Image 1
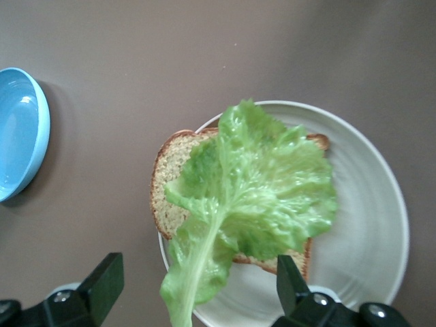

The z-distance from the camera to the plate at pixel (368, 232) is 19.6 cm.
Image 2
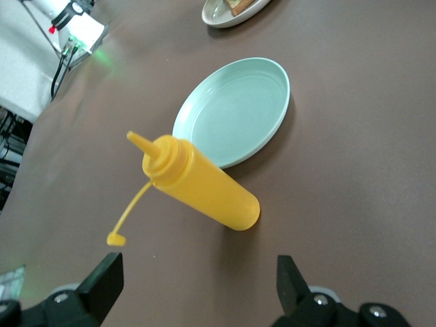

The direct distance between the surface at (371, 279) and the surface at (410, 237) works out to 4.8 cm.
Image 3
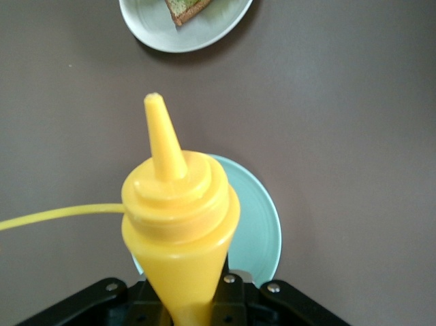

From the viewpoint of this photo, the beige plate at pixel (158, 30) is 36.9 cm away.
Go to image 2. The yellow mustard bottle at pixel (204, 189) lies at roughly 23.5 cm from the camera.
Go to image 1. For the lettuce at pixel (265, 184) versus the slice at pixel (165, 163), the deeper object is the slice.
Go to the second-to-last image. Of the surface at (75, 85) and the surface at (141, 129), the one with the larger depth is the surface at (75, 85).
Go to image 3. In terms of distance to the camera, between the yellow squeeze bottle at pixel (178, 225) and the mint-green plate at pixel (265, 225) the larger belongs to the mint-green plate.
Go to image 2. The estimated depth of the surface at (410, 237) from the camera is 22.0 cm.
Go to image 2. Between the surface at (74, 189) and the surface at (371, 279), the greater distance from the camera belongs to the surface at (74, 189).
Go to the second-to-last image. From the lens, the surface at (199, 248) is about 33.0 cm away.
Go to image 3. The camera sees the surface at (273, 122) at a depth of 32.7 cm.
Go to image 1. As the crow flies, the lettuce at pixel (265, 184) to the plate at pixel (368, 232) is 8.5 cm.
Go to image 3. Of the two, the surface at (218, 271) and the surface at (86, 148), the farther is the surface at (86, 148).
